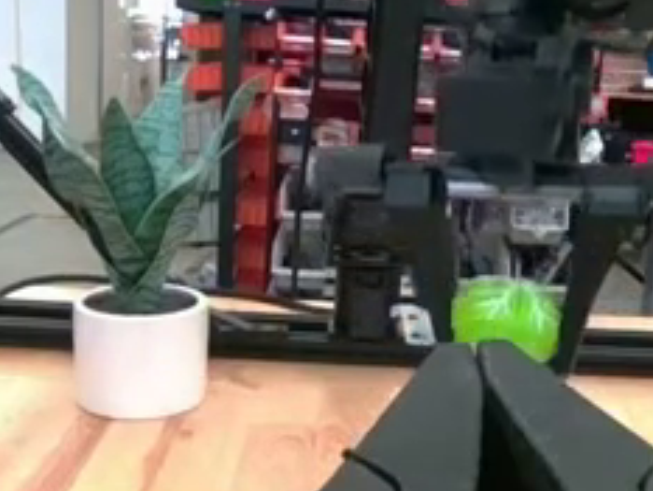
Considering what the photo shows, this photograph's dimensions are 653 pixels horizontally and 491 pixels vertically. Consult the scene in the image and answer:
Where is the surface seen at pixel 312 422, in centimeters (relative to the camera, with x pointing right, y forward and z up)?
(-0.9, 65.4, -12.6)

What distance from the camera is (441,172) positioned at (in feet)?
1.32

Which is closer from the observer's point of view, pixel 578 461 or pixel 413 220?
pixel 578 461

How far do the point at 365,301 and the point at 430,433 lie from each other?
0.69m

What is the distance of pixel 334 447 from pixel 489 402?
0.54 m

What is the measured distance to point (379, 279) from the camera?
767 millimetres

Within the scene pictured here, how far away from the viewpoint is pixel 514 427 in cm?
8.0

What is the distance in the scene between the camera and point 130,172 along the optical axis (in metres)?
0.63

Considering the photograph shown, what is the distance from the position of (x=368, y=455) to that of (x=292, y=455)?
0.54 meters

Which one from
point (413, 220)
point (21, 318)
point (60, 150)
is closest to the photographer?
point (413, 220)

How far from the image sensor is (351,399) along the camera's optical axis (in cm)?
69.7

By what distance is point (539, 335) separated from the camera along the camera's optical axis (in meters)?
0.39

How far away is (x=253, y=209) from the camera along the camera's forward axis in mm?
2751

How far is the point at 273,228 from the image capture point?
2743mm

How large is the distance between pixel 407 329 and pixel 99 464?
303 mm

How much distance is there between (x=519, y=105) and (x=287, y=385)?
0.41 m

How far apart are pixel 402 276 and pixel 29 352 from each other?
12.50 inches

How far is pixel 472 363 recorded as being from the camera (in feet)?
0.31

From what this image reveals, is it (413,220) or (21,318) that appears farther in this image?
(21,318)

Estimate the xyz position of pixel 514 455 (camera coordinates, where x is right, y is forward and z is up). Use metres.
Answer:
(0.017, 0.080, -0.019)

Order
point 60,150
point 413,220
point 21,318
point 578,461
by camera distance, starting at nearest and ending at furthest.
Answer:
point 578,461, point 413,220, point 60,150, point 21,318

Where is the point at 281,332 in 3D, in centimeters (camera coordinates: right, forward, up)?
(-3.7, 78.1, -7.4)
